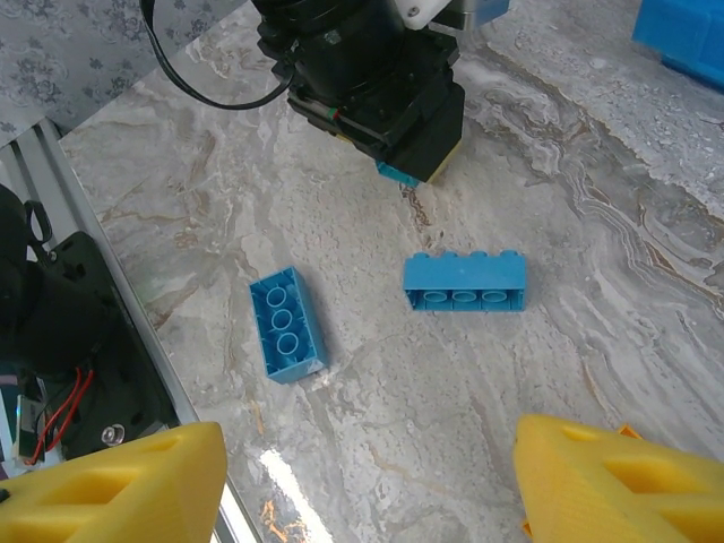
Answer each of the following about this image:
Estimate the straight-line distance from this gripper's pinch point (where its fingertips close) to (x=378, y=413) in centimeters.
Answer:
15.6

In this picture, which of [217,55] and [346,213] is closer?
[346,213]

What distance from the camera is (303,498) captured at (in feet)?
0.77

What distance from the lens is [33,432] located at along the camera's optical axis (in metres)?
0.27

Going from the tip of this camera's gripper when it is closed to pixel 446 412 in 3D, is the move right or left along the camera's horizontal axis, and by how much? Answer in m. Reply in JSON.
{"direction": "right", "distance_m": 0.043}

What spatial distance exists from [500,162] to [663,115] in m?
0.10

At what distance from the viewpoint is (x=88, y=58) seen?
1.565 ft

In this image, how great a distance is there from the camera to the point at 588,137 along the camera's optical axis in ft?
0.94

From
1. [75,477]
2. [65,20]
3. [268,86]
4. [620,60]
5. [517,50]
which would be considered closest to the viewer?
[75,477]

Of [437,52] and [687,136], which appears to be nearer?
[437,52]

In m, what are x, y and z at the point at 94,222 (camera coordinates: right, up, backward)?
(-0.235, 0.044, -0.383)

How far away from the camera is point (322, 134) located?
1.164 feet

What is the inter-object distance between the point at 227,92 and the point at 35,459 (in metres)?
0.33

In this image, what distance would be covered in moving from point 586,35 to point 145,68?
1.530ft

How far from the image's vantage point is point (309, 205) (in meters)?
0.32

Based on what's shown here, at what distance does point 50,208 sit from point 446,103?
380 millimetres

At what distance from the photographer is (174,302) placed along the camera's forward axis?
1.042ft

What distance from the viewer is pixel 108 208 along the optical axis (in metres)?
0.39

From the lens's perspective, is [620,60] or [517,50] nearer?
[620,60]

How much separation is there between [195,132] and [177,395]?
240 mm

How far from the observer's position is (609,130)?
0.933ft

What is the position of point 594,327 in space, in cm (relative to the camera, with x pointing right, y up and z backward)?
(12.2, -2.9, -23.3)

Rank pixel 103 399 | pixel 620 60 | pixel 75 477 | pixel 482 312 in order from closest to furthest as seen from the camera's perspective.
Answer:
pixel 75 477 < pixel 482 312 < pixel 103 399 < pixel 620 60

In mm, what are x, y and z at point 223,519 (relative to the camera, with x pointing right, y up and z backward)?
(-77, -136, -239)

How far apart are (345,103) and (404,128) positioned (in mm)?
33

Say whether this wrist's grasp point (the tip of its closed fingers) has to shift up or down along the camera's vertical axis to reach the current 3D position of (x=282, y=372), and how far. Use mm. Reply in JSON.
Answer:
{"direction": "down", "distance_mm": 20}

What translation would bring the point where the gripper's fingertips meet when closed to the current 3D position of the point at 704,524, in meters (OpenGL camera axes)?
(0.044, 0.002, 0.035)
